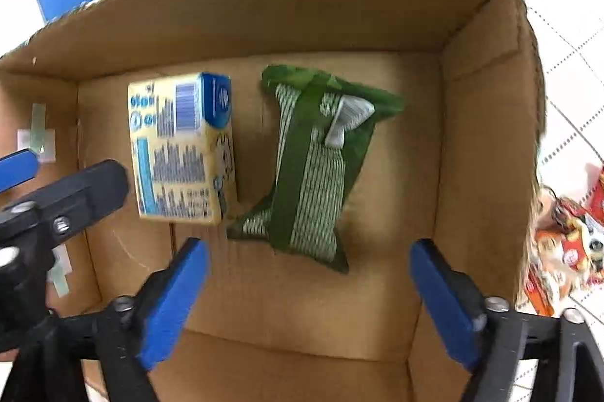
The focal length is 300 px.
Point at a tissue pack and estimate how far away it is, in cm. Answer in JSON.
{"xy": [178, 147], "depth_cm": 16.6}
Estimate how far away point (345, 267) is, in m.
0.180
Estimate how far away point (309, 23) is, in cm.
13.5
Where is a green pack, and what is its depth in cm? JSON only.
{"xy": [315, 166], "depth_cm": 15.0}
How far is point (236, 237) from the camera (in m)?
0.184
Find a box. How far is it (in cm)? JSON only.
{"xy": [486, 103], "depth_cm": 11.0}
